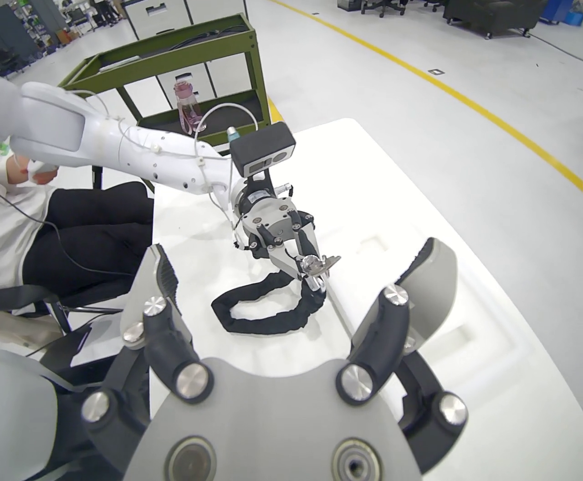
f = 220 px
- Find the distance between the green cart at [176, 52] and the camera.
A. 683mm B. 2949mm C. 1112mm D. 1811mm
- A.
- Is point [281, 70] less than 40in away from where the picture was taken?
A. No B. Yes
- A.
